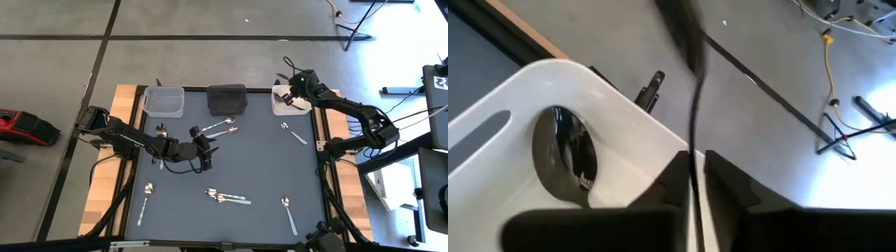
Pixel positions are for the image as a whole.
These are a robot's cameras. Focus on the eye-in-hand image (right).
<question>In the actual world, point column 777, row 107 is how far from the dark spoon at column 567, row 158? Reply in plain English.</question>
<answer>Straight line: 1.62 metres.</answer>
<question>Checking: how far is the dark spoon at column 567, row 158 from my camera right now? Reply in plain English.</question>
<answer>I'd estimate 0.16 metres.</answer>
<question>Measure point column 473, row 100 to point column 735, row 111, straight line. Reply in plain English.</question>
<answer>My estimate is 1.35 metres.</answer>
<question>Distance of point column 777, row 107 from the lens? Reply in plain English.</question>
<answer>1.57 metres.</answer>
<question>Point column 473, row 100 is how far from the camera? Reply in plain English.</question>
<answer>Estimated at 0.18 metres.</answer>
<question>0.07 metres — is point column 573, row 123 closer than that to the camera? (Y/N)</question>
<answer>N.</answer>
